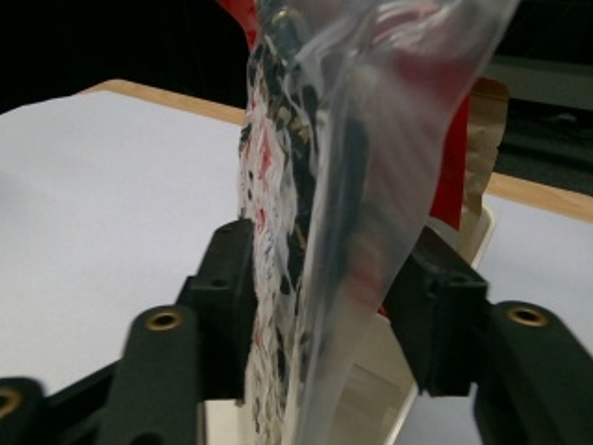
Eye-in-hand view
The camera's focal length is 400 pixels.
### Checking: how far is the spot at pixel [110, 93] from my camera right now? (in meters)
0.645m

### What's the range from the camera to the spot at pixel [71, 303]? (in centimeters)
31.6cm

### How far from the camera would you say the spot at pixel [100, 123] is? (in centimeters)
56.5cm

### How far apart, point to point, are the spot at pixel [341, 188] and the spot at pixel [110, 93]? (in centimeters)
68.5cm

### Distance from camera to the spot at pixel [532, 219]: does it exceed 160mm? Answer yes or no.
Yes

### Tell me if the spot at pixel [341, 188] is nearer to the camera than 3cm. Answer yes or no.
No

